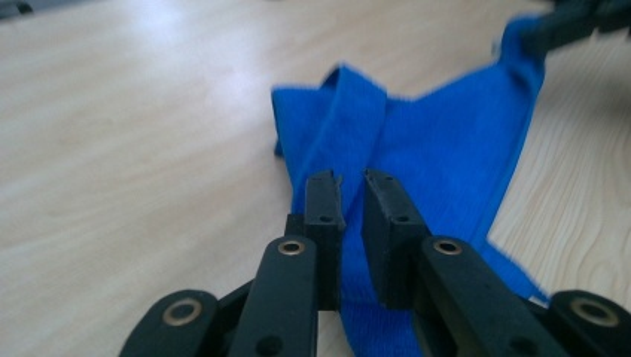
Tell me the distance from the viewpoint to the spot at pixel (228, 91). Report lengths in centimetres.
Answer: Depth: 24.7 centimetres.
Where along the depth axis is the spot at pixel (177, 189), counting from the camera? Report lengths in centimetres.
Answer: It's about 18.5 centimetres away.
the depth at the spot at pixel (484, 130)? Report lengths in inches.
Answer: 8.1 inches from the camera.
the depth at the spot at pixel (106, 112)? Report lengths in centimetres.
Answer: 22.3 centimetres, roughly.
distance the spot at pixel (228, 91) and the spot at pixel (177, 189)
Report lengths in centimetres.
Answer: Best guess: 9.7 centimetres.
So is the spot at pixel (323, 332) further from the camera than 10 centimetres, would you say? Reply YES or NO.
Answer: YES
